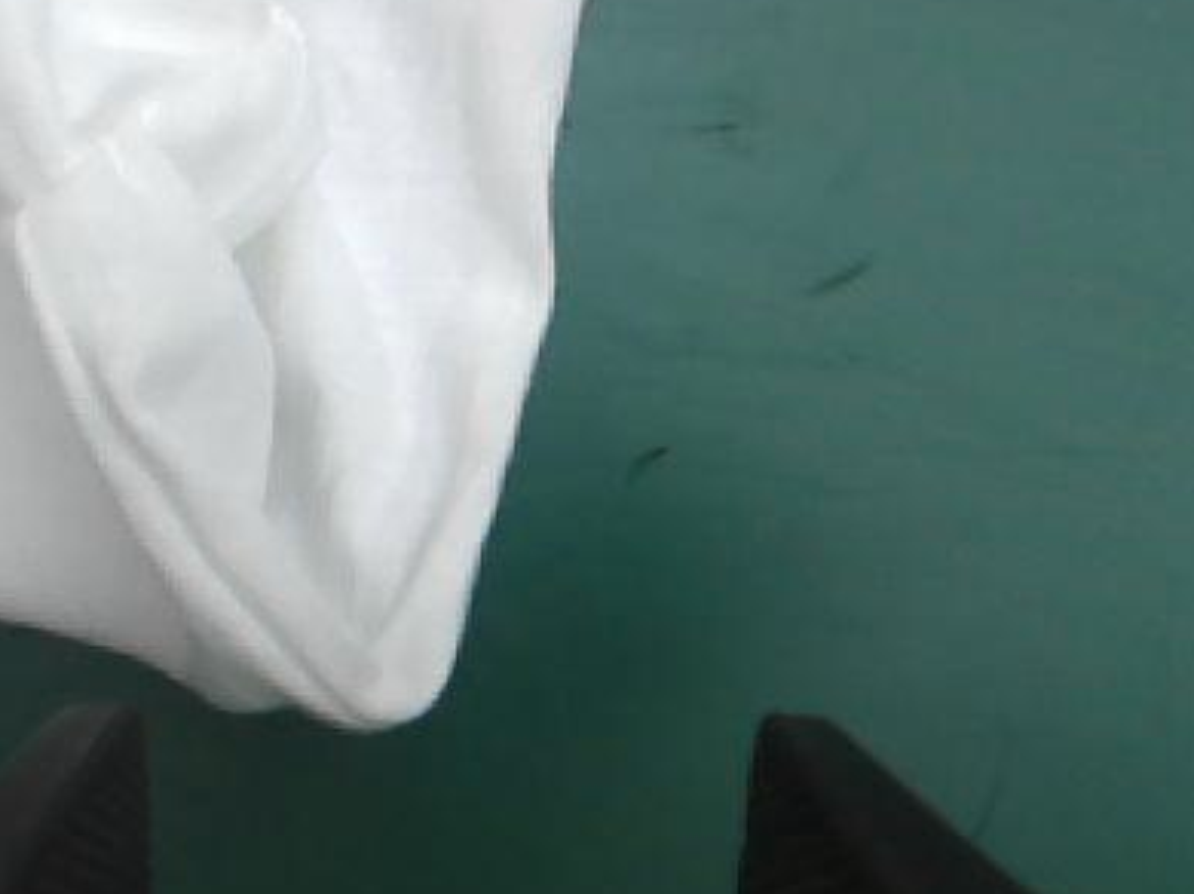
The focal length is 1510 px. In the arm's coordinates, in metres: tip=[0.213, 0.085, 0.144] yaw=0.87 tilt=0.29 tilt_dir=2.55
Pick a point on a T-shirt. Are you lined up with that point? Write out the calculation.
T-shirt: at (356, 659)
Going straight down, the gripper lands at: (454, 672)
Gap right in the image ≈ -0.010 m
Gap up in the image ≈ 0.003 m
Image right, in the arm's axes = (cos(yaw), sin(yaw)) = (cos(0.87), sin(0.87)) = (0.645, 0.764)
Image up, in the arm's axes = (-sin(yaw), cos(yaw)) = (-0.764, 0.645)
Move = gap right × image right + gap up × image up = -0.010 × (0.645, 0.764) + 0.003 × (-0.764, 0.645) = (-0.009, -0.006) m
Target = tip + move = (0.213, 0.085) + (-0.009, -0.006) = (0.204, 0.079) m
Length of the move = √((-0.009)² + (-0.006)²) = 0.011 m
Lined up (within 0.02 m)? 0.011 < 0.02, so yes
